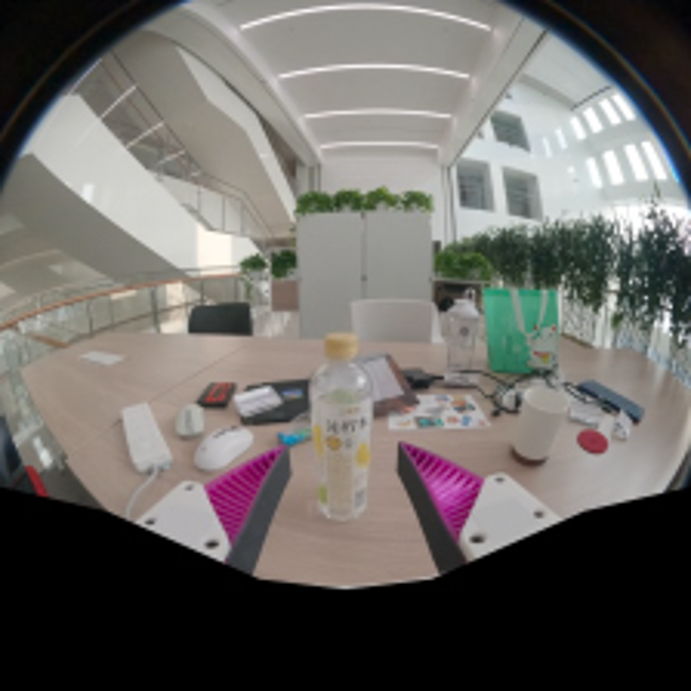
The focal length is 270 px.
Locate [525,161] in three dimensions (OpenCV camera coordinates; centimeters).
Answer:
(613.6, -620.1, 585.8)

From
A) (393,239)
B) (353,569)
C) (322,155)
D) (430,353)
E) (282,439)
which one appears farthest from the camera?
(322,155)

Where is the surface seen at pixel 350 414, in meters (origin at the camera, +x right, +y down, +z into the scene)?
(0.004, 0.064, 0.238)

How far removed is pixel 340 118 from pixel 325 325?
6.866 metres

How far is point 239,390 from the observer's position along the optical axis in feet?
2.175

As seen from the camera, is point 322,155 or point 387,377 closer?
point 387,377

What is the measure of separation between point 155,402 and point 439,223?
9.003 metres

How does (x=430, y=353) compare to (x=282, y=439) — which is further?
(x=430, y=353)

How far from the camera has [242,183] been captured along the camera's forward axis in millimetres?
5865

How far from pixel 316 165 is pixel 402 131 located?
3.184m

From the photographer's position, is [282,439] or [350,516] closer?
[350,516]

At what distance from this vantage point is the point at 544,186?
5709 mm

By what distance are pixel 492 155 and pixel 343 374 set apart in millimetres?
10068

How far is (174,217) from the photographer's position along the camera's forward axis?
305.6 cm

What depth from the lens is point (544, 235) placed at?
9.002 ft

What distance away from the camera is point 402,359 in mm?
882

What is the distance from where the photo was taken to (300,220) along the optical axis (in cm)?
295.4

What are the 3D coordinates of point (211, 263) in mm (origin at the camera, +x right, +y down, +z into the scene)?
(-2354, -1406, 4166)

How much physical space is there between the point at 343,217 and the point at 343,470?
3.084 metres

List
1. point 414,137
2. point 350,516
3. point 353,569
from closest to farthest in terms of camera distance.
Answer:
1. point 353,569
2. point 350,516
3. point 414,137

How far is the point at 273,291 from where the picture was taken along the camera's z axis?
3.256m

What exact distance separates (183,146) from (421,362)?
22.019 feet

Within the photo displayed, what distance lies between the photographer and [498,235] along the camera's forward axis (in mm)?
3955
